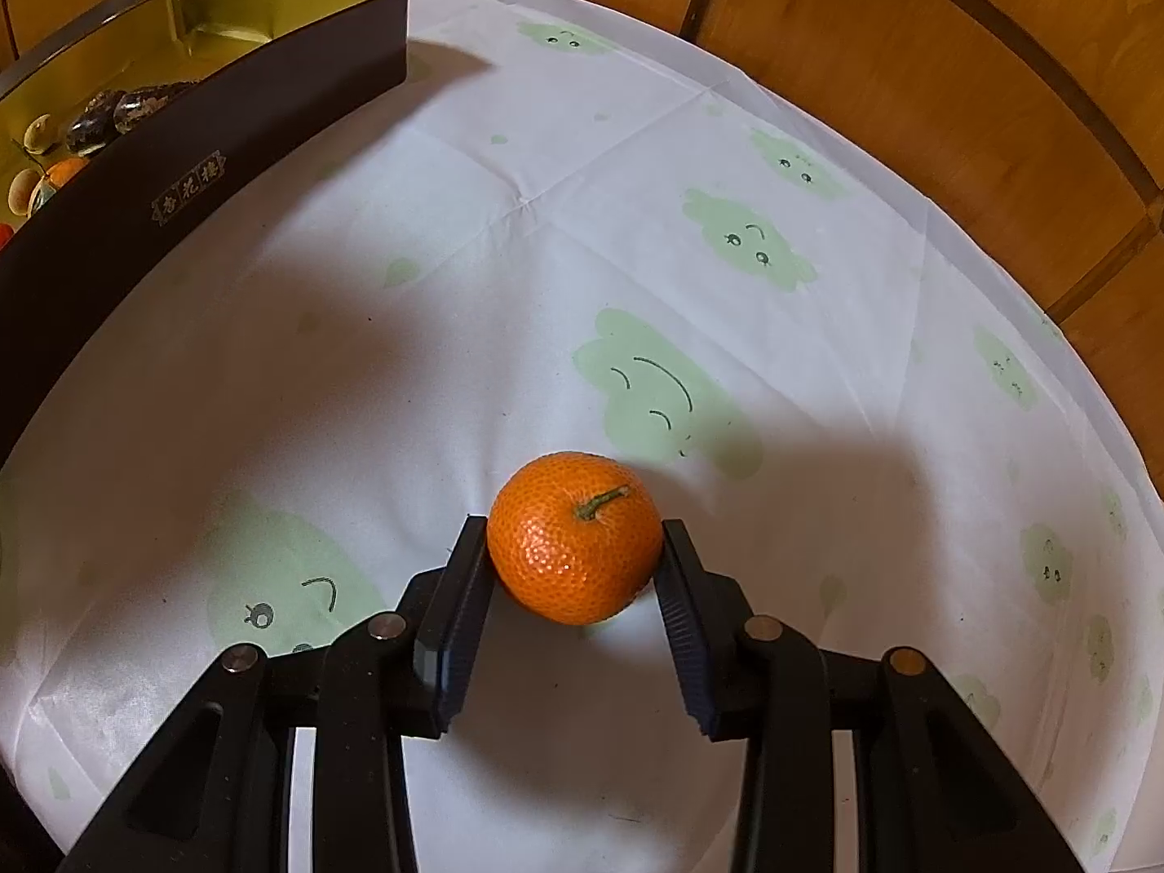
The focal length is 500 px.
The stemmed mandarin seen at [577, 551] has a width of thirty-seven millimetres.
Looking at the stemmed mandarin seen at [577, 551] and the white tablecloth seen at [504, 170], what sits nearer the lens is the stemmed mandarin.
